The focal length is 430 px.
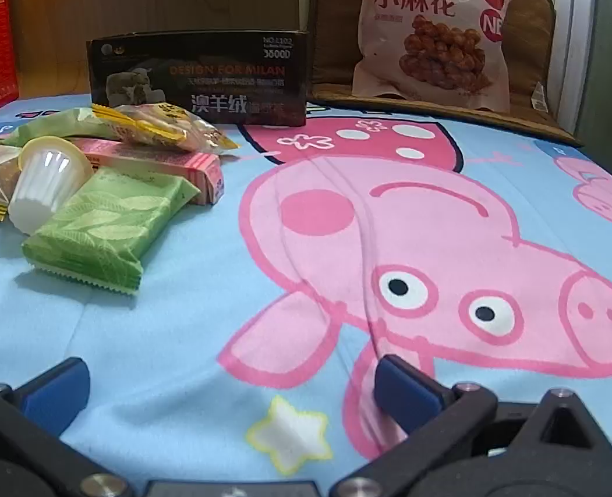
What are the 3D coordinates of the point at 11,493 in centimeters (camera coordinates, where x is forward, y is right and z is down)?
(4.2, -3.9, 3.5)

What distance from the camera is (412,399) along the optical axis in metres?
0.10

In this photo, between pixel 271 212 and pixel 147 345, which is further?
pixel 271 212

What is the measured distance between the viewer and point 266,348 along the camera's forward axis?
0.15 metres

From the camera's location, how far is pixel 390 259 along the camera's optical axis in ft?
0.67

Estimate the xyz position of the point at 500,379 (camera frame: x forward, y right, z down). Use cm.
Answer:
(14.7, 7.5, 4.8)

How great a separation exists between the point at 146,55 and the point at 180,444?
1.081 ft

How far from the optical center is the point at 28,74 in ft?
1.65

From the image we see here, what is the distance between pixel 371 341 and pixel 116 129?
0.603ft

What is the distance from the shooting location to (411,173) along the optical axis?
291 mm

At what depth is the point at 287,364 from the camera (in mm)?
146

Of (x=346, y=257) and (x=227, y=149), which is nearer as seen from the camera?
(x=346, y=257)

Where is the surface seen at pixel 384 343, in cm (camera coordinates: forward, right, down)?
(15.9, 3.0, 3.5)

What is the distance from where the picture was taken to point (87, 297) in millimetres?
163

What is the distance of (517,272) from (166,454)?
0.18m

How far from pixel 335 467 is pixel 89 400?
0.264 feet

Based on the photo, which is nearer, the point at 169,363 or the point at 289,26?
the point at 169,363

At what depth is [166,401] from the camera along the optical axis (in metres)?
0.12

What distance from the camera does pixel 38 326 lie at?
0.477 ft

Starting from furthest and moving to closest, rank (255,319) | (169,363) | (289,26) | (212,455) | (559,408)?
(289,26) > (255,319) > (169,363) > (212,455) > (559,408)

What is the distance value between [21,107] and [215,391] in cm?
49.9

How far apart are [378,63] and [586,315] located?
0.39 metres

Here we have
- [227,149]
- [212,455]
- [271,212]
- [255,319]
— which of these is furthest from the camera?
[227,149]
